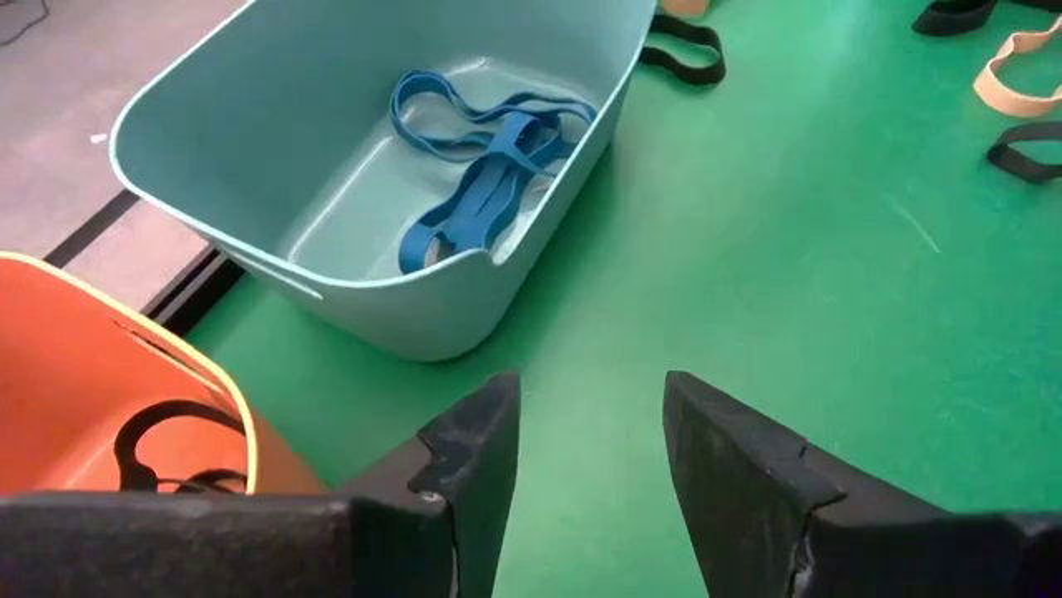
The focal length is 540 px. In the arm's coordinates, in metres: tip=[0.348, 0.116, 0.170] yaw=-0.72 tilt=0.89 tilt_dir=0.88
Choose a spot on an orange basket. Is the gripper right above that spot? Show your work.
Orange basket: at (93, 364)
Where the gripper would land: (571, 530)
Offset right in the image ≈ -0.227 m
Offset up in the image ≈ 0.067 m
Image right, in the arm's axes = (cos(yaw), sin(yaw)) = (cos(-0.72), sin(-0.72)) = (0.752, -0.659)
Image up, in the arm's axes = (-sin(yaw), cos(yaw)) = (0.659, 0.752)
Move = offset right × image right + offset up × image up = -0.227 × (0.752, -0.659) + 0.067 × (0.659, 0.752) = (-0.127, 0.200) m
Target = tip + move = (0.348, 0.116) + (-0.127, 0.200) = (0.221, 0.316) m
Distance to move = √((-0.127)² + 0.200²) = 0.237 m
Lined up (within 0.02 m)? 0.237 ≥ 0.02, so no
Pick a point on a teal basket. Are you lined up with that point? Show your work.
Teal basket: at (256, 143)
Where the gripper would land: (571, 530)
Offset right in the image ≈ -0.172 m
Offset up in the image ≈ 0.193 m
Image right, in the arm's axes = (cos(yaw), sin(yaw)) = (cos(-0.72), sin(-0.72)) = (0.752, -0.659)
Image up, in the arm's axes = (-sin(yaw), cos(yaw)) = (0.659, 0.752)
Move = offset right × image right + offset up × image up = -0.172 × (0.752, -0.659) + 0.193 × (0.659, 0.752) = (-0.002, 0.258) m
Target = tip + move = (0.348, 0.116) + (-0.002, 0.258) = (0.346, 0.374) m
Distance to move = √((-0.002)² + 0.258²) = 0.258 m
Lined up (within 0.02 m)? 0.258 ≥ 0.02, so no
